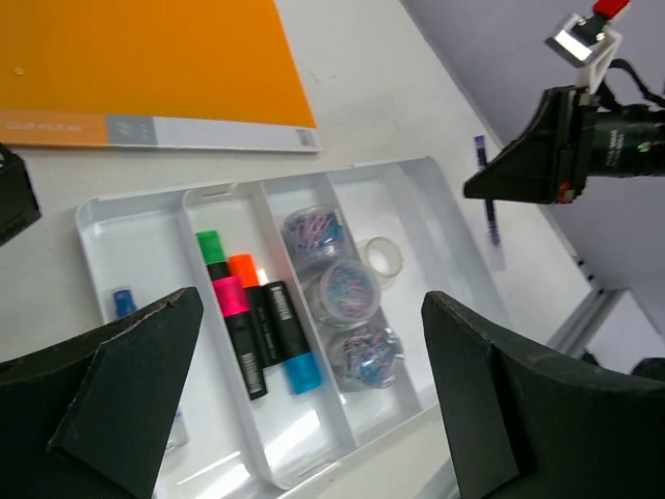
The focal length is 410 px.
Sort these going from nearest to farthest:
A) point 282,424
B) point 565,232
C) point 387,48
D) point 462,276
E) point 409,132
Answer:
point 282,424
point 462,276
point 409,132
point 387,48
point 565,232

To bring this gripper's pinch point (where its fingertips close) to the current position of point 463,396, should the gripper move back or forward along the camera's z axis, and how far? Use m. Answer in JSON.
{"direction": "back", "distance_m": 0.044}

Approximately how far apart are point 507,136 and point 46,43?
0.685 metres

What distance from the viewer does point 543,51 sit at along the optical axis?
0.633m

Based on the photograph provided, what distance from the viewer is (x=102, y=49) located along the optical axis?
403 millimetres

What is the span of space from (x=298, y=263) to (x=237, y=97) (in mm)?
212

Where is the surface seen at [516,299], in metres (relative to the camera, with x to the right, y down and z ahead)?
(0.267, 0.064, 0.563)

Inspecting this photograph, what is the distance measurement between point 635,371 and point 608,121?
0.297 meters

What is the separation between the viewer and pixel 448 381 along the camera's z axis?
0.390ft

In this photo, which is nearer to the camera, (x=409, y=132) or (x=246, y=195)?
(x=246, y=195)

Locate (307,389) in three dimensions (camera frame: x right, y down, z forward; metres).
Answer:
(-0.016, 0.122, 0.365)

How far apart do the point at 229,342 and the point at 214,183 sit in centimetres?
14.4

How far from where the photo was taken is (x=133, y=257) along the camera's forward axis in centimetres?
35.4

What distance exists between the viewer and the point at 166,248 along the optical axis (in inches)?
14.56

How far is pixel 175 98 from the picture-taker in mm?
420

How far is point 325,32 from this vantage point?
58.2cm

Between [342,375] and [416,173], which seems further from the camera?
[416,173]

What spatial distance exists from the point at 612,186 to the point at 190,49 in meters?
0.644

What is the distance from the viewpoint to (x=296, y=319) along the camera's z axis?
38.6cm

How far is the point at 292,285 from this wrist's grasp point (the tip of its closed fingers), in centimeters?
24.0

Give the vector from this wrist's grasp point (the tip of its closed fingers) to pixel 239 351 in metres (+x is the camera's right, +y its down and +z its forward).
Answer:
(-0.066, 0.065, 0.191)

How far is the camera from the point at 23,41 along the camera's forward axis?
370mm

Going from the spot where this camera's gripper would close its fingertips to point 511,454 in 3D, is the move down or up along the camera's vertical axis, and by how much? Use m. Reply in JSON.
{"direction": "down", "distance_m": 0.023}

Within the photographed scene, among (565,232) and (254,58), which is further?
(565,232)

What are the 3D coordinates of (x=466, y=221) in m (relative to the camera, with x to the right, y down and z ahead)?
(0.176, -0.039, 0.506)

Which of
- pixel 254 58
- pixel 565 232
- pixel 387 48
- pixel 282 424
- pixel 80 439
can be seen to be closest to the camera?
pixel 80 439

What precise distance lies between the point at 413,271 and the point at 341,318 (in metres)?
0.152
